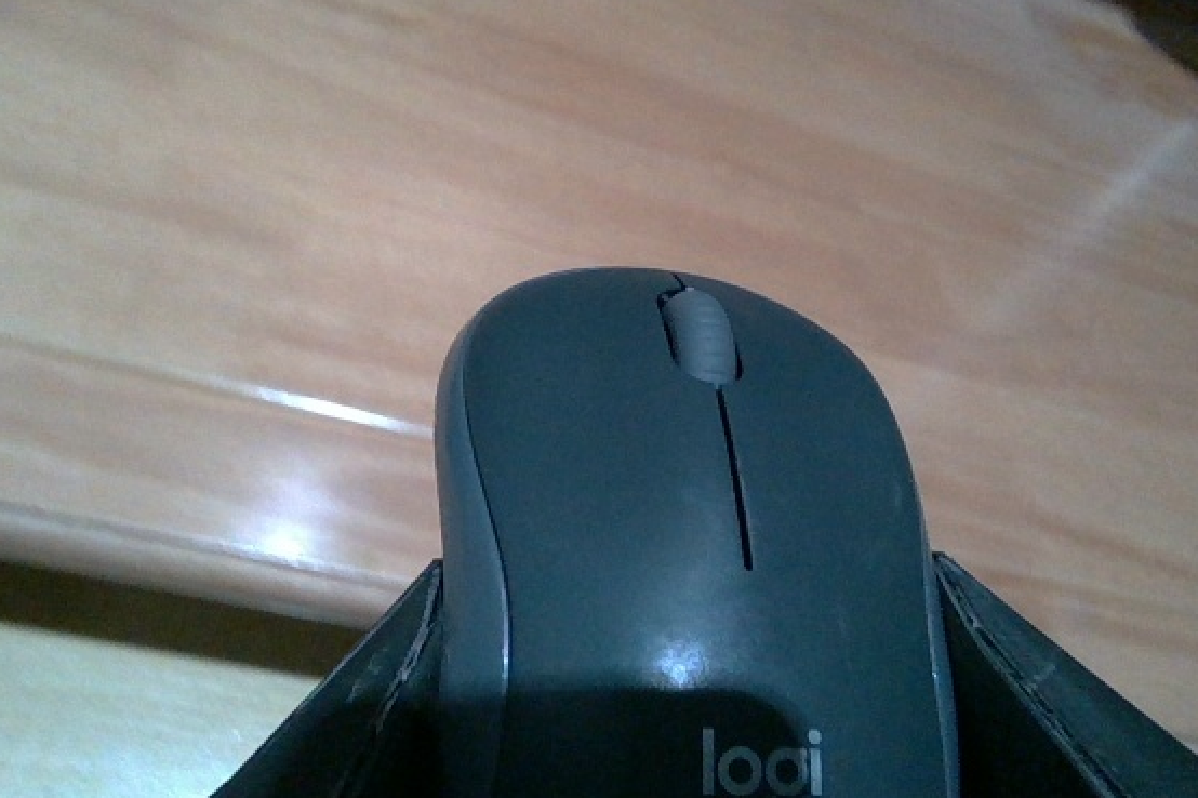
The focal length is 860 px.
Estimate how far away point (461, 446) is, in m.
0.091
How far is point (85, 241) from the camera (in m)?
0.159
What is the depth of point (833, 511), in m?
0.092
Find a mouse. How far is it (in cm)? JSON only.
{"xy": [695, 697], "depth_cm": 7.5}
